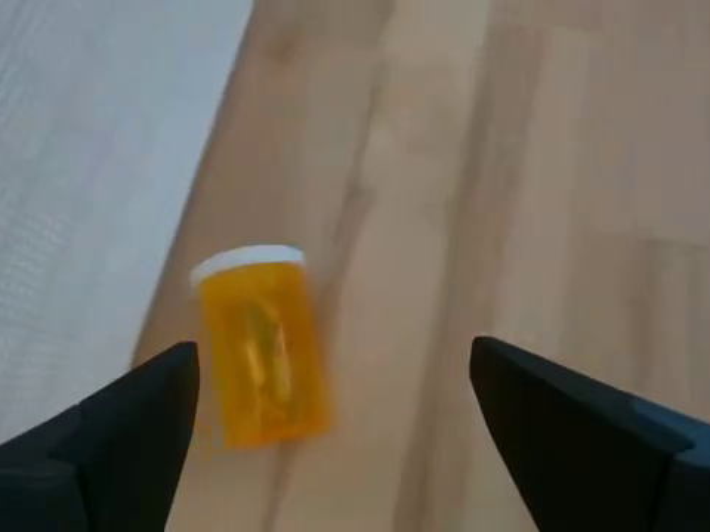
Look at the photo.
Per the wrist feed, pointing the jaws at the vial at pixel (259, 362) needs a move down.
Along where the gripper points, the separation between its tips and the vial at pixel (259, 362) is 2 in.
